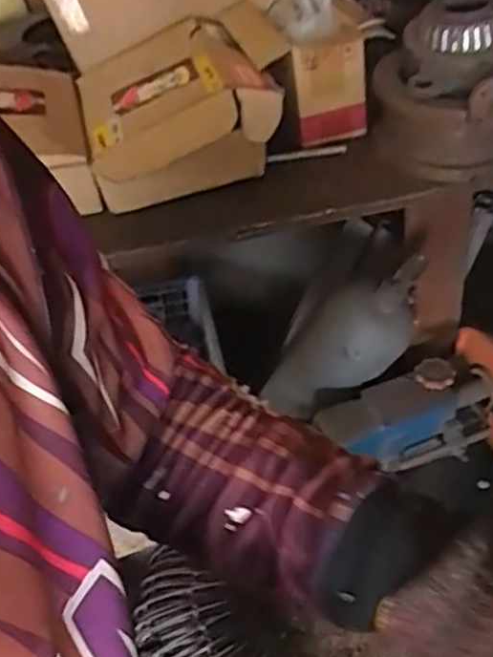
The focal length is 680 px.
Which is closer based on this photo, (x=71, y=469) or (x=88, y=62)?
(x=71, y=469)

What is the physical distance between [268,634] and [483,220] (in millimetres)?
866

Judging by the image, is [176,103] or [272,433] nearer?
[272,433]

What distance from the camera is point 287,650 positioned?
3.679 ft

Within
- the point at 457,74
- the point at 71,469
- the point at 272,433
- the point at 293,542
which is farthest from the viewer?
the point at 457,74

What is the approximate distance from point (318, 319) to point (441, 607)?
85.3 cm

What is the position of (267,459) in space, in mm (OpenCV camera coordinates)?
(11, 66, 331)

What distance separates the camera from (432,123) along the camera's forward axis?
0.92 m

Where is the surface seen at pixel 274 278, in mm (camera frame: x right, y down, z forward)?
(77, -120, 1751)

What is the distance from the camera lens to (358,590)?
28.0 cm

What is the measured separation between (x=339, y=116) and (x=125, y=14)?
34.7cm

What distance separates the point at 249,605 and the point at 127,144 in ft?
2.52

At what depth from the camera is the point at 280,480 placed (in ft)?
1.05

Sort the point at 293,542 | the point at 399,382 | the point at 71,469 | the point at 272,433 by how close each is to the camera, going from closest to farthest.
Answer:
the point at 71,469 < the point at 293,542 < the point at 272,433 < the point at 399,382

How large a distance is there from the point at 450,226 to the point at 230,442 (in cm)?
75.5

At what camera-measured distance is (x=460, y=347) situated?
120.9 centimetres

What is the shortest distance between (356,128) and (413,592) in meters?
0.88

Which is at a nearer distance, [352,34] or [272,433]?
[272,433]

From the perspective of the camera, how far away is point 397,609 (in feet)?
0.87

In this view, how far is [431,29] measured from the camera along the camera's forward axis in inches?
35.60

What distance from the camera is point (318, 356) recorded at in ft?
3.71

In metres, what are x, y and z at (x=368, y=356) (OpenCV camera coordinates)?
(0.202, 0.048, 1.105)

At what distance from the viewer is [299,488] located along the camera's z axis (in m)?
0.31
